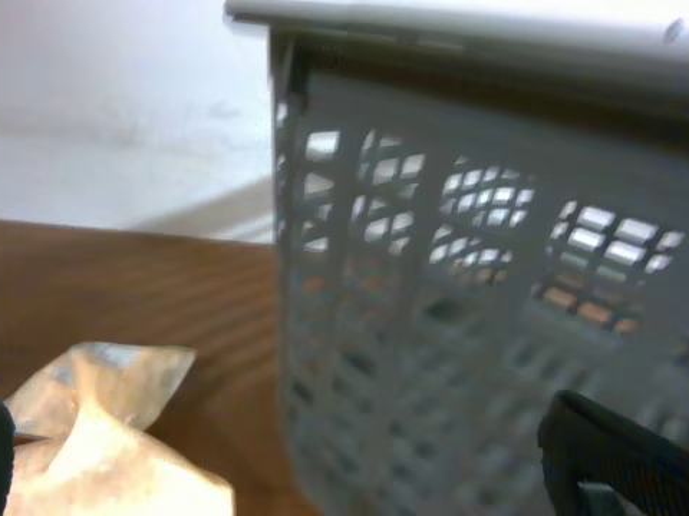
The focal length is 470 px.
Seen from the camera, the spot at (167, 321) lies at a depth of 44.5 centimetres.
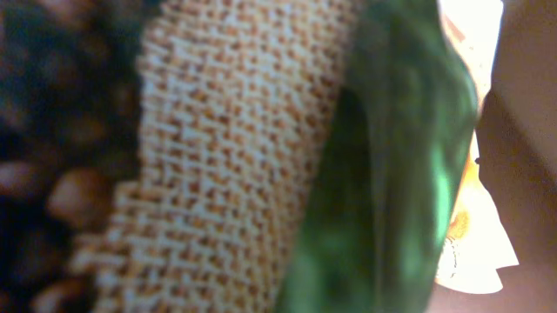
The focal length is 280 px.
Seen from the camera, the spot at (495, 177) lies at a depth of 52.1 centimetres.
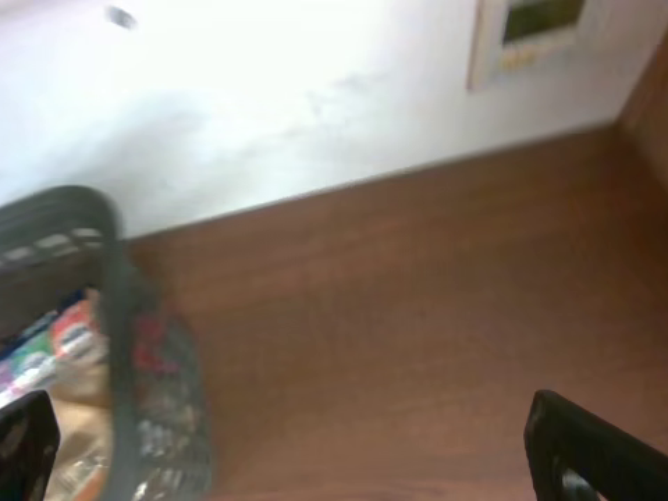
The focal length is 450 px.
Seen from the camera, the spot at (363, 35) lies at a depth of 47.0 centimetres.
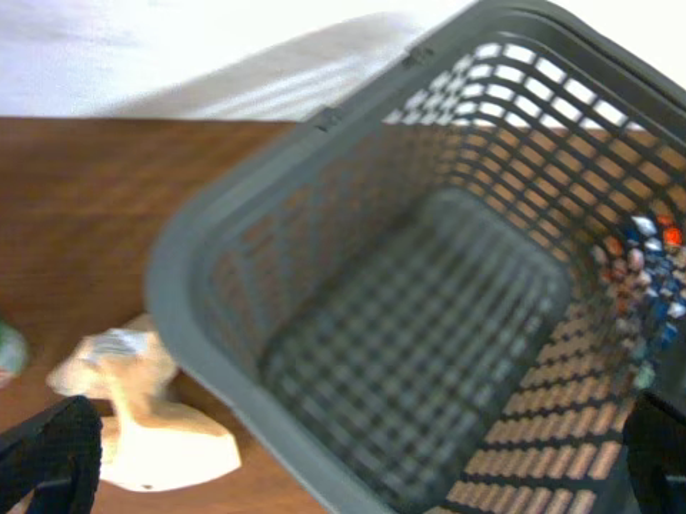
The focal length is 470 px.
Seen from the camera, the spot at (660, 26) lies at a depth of 56.4 centimetres.
